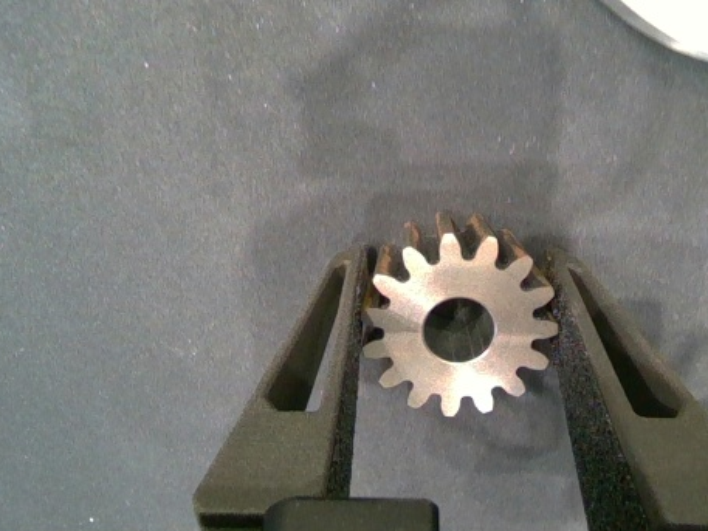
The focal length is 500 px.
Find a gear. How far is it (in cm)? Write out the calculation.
Location: (460, 325)
Endpoints: (441, 409), (484, 220)
Span in pixels = √((484 - 441)² + (409 - 220)²) = 194 px
Actual span ≈ 4.5 cm
Depth = focal length · actual span / span in pixels = 500 · 4.5 / 194 = 11.6 cm
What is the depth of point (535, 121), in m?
0.114
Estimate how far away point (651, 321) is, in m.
0.131
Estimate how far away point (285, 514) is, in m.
0.061
